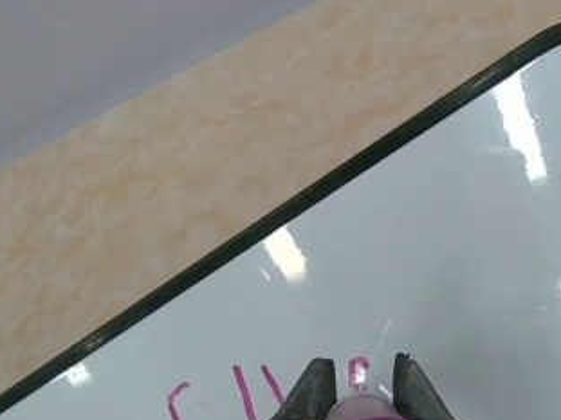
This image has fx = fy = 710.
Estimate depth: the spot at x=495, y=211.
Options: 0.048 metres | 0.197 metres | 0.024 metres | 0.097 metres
0.197 metres
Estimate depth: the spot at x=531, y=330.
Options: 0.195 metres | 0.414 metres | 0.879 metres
0.195 metres
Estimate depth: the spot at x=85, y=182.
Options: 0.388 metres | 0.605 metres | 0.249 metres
0.605 metres
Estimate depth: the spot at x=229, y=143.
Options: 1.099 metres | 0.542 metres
0.542 metres
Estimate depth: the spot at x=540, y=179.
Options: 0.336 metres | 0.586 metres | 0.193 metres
0.193 metres
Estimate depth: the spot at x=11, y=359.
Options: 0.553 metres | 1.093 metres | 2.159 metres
0.553 metres
